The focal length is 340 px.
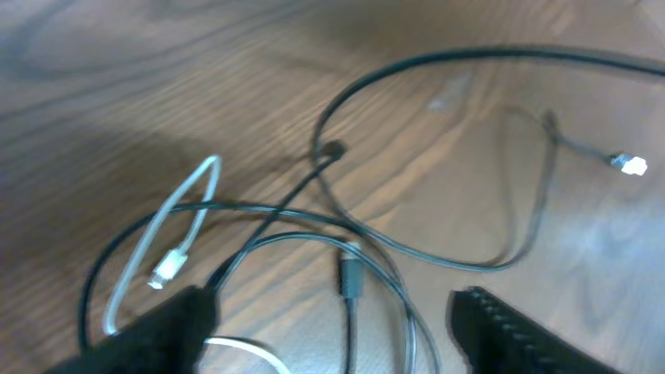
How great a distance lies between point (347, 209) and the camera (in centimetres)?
26.9

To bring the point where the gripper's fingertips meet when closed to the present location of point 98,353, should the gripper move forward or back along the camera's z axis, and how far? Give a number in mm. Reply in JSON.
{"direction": "back", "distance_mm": 35}

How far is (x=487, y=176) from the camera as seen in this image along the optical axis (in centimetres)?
33.4

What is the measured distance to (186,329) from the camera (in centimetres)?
8.4

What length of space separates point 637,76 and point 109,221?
0.700 m

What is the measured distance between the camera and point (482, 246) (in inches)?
11.99

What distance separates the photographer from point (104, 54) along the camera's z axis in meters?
0.240

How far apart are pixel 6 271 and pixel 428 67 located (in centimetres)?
36.9

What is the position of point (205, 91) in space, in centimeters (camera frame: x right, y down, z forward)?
(-10.0, -7.3, 25.8)

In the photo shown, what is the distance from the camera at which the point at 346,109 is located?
29.9 cm

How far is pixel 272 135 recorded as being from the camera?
266mm

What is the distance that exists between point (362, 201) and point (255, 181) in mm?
87

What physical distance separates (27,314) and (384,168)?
0.253m

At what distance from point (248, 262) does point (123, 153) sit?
0.111 meters

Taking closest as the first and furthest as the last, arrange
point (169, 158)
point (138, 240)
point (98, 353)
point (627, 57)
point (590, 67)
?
point (98, 353), point (138, 240), point (169, 158), point (590, 67), point (627, 57)

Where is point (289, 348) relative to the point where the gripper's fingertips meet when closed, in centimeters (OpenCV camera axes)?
(-2.9, 7.3, 12.6)

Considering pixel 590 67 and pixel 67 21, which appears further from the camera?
pixel 590 67

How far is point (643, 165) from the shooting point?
0.422 metres

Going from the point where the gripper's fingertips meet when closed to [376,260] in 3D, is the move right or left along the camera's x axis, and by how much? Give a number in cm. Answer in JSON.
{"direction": "right", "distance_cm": 3.3}

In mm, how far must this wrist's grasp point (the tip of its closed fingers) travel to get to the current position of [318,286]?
151

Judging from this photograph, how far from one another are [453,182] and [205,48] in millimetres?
245

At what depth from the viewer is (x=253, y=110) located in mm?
267

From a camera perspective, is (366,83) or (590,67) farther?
(590,67)

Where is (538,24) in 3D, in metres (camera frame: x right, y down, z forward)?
(0.279, -0.224, 0.458)

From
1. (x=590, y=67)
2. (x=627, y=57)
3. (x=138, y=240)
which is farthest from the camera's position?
(x=627, y=57)

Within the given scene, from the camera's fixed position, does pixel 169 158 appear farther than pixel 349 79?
No

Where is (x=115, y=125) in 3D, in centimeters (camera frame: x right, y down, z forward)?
(-14.9, -4.2, 22.7)
